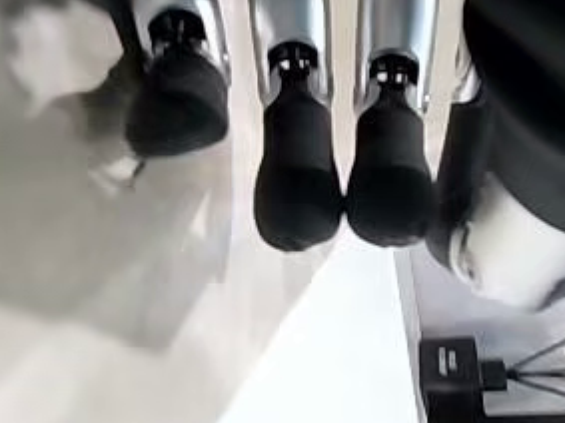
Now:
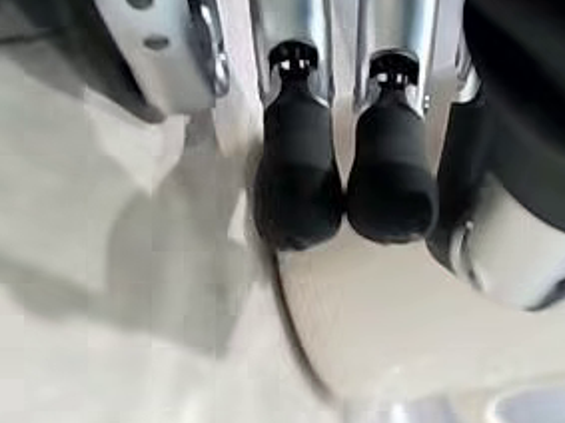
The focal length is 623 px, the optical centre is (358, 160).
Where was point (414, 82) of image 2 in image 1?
on the gripper
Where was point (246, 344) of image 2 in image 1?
hidden
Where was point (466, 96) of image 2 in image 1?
on the gripper
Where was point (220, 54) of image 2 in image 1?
on the gripper
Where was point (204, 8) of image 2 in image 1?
on the gripper
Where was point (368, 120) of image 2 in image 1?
on the gripper
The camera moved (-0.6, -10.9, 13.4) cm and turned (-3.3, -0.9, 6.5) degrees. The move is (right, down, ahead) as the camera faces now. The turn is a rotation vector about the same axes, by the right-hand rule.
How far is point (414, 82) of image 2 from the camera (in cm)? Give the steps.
Same point in image 1: it moves with the camera, so can't triangulate
Depth ~ 14.1 cm
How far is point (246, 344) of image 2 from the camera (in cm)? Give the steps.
Same point in image 1: hidden, so can't triangulate
Depth ~ 14.6 cm
